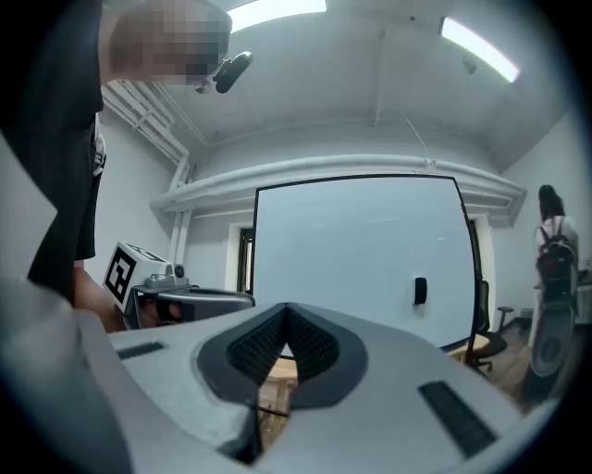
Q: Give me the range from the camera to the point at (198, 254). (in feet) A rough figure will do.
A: 5 ft
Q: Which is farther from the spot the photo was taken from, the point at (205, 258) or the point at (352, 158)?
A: The point at (205, 258)
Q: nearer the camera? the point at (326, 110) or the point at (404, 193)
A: The point at (404, 193)
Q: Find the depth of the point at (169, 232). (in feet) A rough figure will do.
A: 5 ft
